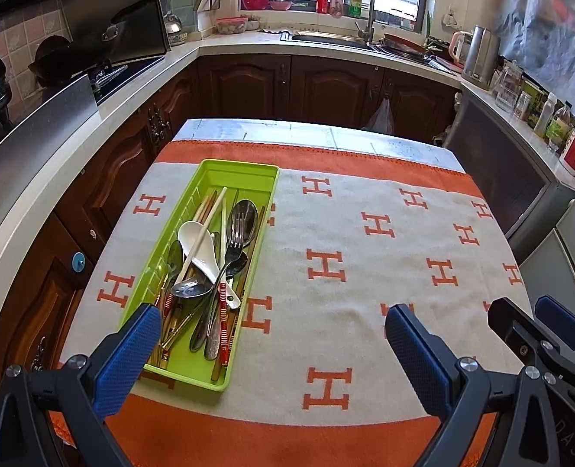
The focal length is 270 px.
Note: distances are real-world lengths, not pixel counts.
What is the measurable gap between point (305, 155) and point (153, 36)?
2.456ft

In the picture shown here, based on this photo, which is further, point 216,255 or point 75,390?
point 216,255

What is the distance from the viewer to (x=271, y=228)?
0.361m

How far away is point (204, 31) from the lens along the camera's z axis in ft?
2.912

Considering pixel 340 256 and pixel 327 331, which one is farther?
pixel 340 256

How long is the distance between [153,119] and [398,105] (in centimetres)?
91.5

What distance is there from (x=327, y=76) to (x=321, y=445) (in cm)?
105.9

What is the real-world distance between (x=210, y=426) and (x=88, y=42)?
32.26 inches

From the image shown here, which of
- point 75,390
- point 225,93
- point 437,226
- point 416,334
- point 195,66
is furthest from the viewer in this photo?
point 225,93

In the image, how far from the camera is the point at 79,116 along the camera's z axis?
14.00 inches

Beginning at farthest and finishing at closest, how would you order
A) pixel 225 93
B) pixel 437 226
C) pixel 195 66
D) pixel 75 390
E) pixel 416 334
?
1. pixel 225 93
2. pixel 195 66
3. pixel 437 226
4. pixel 416 334
5. pixel 75 390

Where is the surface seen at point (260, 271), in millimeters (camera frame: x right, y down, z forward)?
(-32, 45, 317)

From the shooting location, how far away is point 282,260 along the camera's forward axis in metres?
0.329

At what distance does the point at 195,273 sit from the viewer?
291 mm

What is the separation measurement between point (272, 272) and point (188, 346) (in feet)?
0.430

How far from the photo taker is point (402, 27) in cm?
109.2

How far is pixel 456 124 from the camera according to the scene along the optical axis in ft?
2.986

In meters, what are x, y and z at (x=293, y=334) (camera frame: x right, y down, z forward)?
(0.008, 0.107, 0.269)

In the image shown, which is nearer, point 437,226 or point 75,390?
point 75,390

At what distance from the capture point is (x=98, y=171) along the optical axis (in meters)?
0.408

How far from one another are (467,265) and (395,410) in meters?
0.244

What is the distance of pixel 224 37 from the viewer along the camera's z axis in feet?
2.966

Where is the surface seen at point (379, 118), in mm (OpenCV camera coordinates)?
(379, -465, 973)
